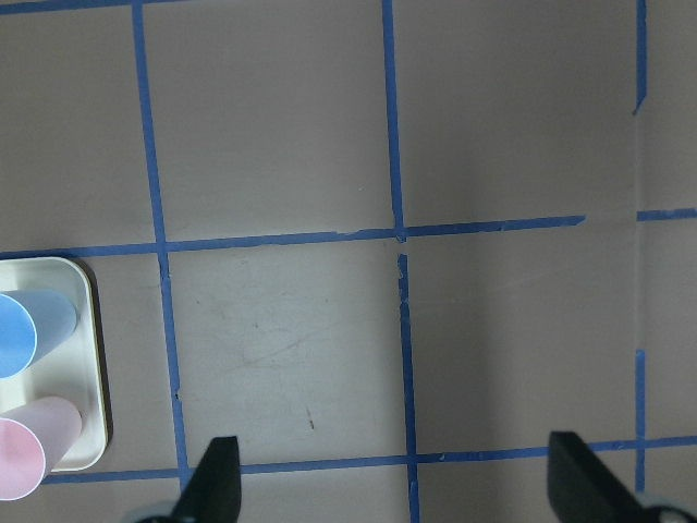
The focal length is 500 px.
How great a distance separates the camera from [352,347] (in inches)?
20.40

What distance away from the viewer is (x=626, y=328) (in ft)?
1.695

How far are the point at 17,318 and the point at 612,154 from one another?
1.943 feet

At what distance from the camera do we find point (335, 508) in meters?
0.537

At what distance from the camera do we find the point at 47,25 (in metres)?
0.483

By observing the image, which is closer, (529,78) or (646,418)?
(529,78)

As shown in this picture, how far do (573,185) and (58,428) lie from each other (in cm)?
54.9

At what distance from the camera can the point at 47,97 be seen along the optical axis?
490 mm

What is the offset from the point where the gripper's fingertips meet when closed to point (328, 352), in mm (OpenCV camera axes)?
(-36, 34, 358)

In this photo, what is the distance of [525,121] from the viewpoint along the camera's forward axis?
19.44 inches

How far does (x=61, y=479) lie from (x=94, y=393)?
10.5 cm

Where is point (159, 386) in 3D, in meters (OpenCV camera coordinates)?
(-0.198, 0.127, 0.522)

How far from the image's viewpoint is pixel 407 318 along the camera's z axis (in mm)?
515

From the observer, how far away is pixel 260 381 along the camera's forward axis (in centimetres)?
52.2

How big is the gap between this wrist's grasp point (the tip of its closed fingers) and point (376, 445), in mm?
393

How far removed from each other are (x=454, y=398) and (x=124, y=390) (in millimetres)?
342

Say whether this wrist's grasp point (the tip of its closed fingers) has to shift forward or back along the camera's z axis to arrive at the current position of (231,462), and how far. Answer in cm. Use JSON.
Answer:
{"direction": "back", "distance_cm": 2.5}

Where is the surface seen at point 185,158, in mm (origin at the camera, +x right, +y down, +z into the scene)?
(-163, -103, 497)

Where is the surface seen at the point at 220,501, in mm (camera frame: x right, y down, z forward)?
(-32, 59, 125)

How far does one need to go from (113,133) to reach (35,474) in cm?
32.5

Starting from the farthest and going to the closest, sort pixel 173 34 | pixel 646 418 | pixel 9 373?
pixel 646 418
pixel 173 34
pixel 9 373

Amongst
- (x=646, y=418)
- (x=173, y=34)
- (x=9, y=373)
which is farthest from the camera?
(x=646, y=418)

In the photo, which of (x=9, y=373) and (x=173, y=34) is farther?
(x=173, y=34)

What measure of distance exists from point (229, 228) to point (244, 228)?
1.5 cm

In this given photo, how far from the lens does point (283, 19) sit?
48.3 centimetres

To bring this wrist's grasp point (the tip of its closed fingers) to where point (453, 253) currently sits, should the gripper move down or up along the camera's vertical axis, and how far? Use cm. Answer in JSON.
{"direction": "up", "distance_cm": 6.8}

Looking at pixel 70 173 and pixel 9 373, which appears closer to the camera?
pixel 9 373
